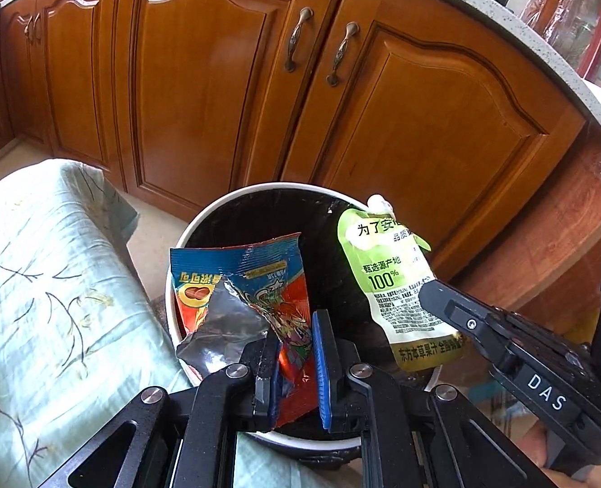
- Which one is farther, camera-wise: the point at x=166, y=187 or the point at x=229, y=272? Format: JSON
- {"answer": "point at x=166, y=187"}
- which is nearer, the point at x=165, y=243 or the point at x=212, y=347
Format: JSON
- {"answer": "point at x=212, y=347"}
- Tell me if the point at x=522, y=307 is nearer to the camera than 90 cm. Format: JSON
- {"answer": true}
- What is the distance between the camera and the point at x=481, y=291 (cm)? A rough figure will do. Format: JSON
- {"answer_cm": 53}
